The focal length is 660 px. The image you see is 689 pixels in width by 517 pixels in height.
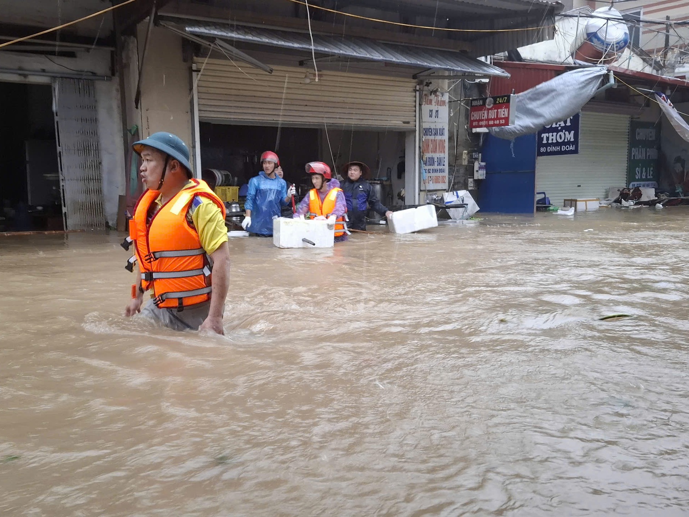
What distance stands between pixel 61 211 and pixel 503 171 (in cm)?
1059

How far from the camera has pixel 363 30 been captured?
1306cm

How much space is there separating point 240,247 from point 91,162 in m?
4.09

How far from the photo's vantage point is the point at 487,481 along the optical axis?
90.5 inches

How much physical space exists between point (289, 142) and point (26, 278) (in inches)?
419

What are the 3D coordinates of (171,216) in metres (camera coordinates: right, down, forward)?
(-0.94, -0.23, 3.61)

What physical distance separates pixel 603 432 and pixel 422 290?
11.3ft

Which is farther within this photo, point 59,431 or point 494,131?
point 494,131

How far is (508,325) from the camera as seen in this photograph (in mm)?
4647

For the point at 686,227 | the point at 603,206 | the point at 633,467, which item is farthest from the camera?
the point at 603,206

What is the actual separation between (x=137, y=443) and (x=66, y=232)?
32.8 ft

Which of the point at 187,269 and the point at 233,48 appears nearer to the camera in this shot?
the point at 187,269

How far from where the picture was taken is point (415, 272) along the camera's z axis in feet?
23.9

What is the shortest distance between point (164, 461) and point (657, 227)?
13.1 meters

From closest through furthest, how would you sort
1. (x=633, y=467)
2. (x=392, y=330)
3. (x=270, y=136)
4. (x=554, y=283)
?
(x=633, y=467)
(x=392, y=330)
(x=554, y=283)
(x=270, y=136)

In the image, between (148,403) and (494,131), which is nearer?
(148,403)

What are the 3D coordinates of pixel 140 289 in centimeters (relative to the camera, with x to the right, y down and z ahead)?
(-123, 19, 400)

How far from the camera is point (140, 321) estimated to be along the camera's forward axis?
13.3 feet

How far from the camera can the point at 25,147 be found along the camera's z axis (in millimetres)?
13554

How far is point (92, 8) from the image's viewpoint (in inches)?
439

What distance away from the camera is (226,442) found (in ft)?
8.52

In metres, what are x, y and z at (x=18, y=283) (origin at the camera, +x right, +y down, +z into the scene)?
(-3.08, 0.23, 6.24)

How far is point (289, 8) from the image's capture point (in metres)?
12.4
